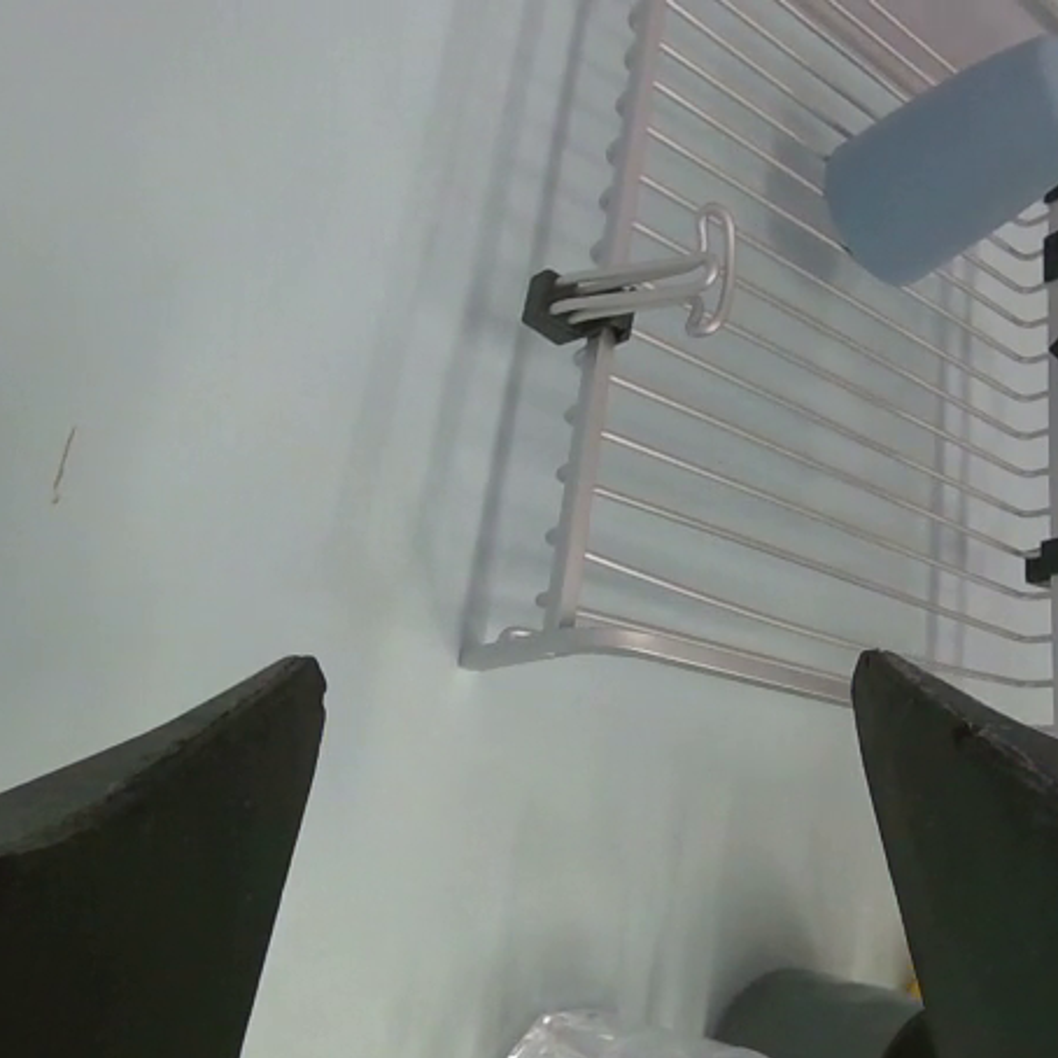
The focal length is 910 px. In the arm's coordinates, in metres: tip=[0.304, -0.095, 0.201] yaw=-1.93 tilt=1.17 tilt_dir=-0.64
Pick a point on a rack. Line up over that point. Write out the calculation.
Rack: at (814, 471)
Spot straight below the gripper: (278, 719)
Gap right in the picture ≈ 0.262 m
Gap up in the picture ≈ 0.132 m
Picture right, in the arm's axes = (cos(yaw), sin(yaw)) = (cos(-1.93), sin(-1.93)) = (-0.352, -0.936)
Picture up, in the arm's axes = (-sin(yaw), cos(yaw)) = (0.936, -0.352)
Move = gap right · picture right + gap up · picture up = 0.262 · (-0.352, -0.936) + 0.132 · (0.936, -0.352) = (0.031, -0.292) m
New position = tip + move = (0.304, -0.095) + (0.031, -0.292) = (0.335, -0.387) m
Distance to move = √(0.031² + (-0.292)²) = 0.294 m
Already lined up (within 0.02 m)? 0.294 ≥ 0.02, so no
